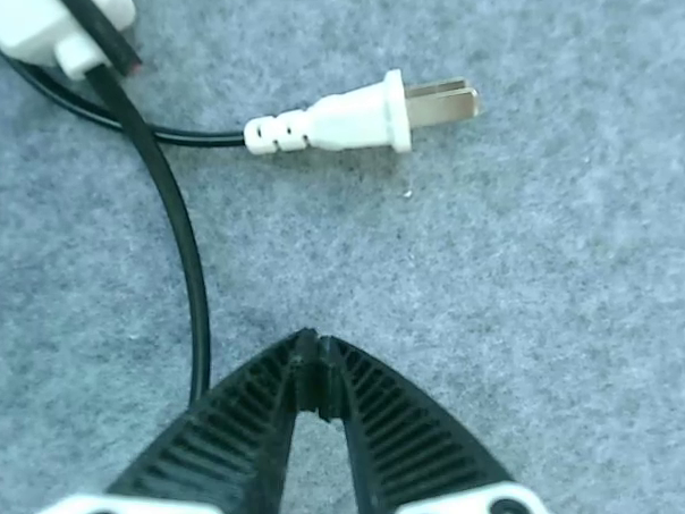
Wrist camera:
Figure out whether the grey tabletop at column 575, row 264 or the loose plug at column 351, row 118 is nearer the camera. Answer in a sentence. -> Comparing the loose plug at column 351, row 118 with the grey tabletop at column 575, row 264, the nearer to the camera is the loose plug.
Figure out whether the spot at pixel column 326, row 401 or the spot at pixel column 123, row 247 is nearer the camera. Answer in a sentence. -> Comparing the spot at pixel column 123, row 247 with the spot at pixel column 326, row 401, the nearer to the camera is the spot at pixel column 326, row 401.
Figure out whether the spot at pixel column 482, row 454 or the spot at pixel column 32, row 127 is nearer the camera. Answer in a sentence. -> Comparing the spot at pixel column 32, row 127 with the spot at pixel column 482, row 454, the nearer to the camera is the spot at pixel column 482, row 454.
